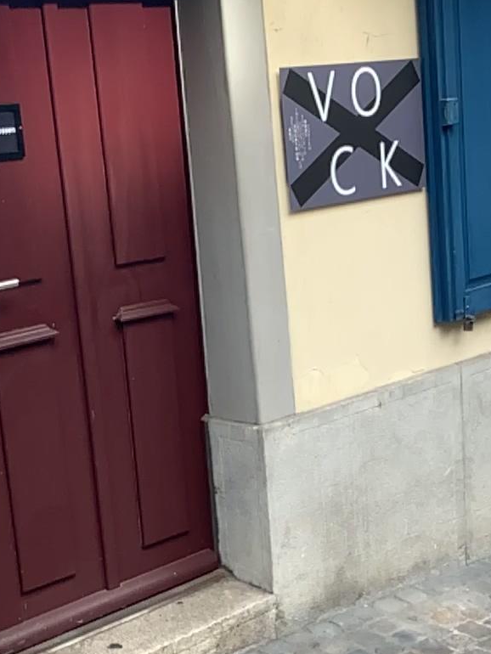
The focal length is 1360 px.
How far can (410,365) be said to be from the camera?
424cm

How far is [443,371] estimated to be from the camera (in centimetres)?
434

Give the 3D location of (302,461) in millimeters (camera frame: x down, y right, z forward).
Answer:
(387, 165, 3905)

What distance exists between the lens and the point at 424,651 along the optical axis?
12.3 ft

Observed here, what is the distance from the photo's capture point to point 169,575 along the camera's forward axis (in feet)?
12.8

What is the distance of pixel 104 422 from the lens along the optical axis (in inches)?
146

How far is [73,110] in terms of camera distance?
11.6 ft

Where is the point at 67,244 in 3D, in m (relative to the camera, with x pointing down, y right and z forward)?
(-0.21, -0.46, 3.57)

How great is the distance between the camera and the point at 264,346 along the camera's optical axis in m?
3.80

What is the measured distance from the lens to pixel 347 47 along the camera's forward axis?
12.9ft

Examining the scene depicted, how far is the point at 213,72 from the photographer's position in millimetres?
3770
